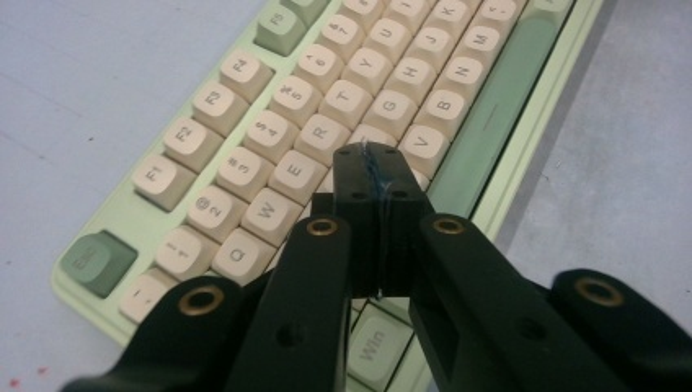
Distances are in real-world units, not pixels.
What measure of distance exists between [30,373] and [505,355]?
195mm

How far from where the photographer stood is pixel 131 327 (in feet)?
0.409

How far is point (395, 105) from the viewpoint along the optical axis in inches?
5.61

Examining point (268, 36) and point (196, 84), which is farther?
point (196, 84)

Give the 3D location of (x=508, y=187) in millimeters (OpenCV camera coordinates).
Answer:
(62, -4, 135)

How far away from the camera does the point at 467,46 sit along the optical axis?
0.493ft

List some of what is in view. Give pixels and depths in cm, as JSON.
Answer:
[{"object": "keyboard", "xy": [270, 123], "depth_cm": 14.1}]

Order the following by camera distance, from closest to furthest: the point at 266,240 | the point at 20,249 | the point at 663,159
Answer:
1. the point at 266,240
2. the point at 663,159
3. the point at 20,249

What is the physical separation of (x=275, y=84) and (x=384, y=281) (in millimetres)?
105

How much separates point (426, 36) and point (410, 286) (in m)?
0.115

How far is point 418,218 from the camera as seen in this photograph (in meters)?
0.086

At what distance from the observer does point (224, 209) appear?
0.429ft

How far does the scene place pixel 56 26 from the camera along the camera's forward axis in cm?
23.4

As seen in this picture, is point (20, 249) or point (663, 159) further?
point (20, 249)

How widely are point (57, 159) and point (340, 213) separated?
0.629 feet

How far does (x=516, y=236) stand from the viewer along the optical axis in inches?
5.80

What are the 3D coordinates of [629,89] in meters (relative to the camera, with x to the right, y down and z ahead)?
(0.134, -0.051, 0.166)

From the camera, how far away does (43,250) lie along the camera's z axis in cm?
17.2
